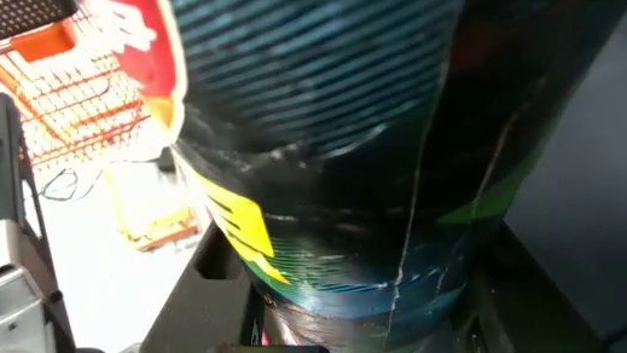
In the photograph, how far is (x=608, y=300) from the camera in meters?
0.192

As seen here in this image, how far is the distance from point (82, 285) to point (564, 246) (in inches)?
49.23

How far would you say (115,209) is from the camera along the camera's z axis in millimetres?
1207

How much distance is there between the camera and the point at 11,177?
1.281 ft

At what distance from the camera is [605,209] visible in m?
0.217

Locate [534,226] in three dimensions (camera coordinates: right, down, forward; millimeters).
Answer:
(123, 28, 217)

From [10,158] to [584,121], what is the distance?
50.5cm

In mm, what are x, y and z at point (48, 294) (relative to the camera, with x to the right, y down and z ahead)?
(-230, 103, 349)

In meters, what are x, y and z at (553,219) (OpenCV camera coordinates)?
(0.135, 0.024, 0.218)

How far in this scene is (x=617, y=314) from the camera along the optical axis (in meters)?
0.188

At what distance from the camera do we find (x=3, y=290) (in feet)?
1.081

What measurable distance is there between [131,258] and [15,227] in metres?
0.852

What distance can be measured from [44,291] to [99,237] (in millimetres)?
934

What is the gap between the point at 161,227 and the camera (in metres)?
1.149

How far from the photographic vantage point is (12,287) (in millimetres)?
332

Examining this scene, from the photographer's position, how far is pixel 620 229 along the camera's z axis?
8.28 inches
